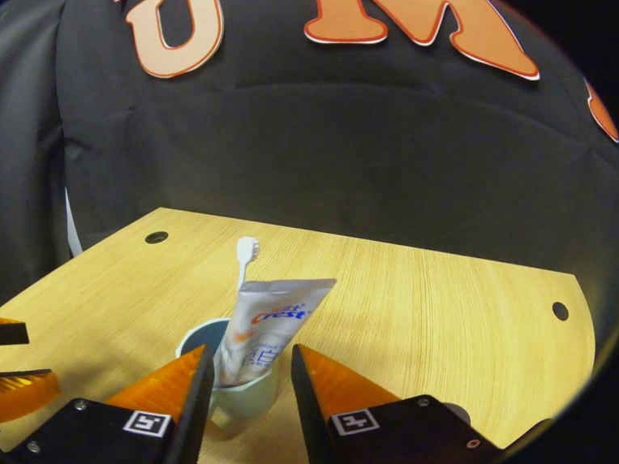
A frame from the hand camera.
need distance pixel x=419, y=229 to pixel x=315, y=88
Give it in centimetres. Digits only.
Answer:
28.9
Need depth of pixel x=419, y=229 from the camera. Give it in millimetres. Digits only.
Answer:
404
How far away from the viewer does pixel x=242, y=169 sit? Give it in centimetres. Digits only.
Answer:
43.0
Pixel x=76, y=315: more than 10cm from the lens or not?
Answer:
yes
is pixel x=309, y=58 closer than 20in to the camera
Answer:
yes
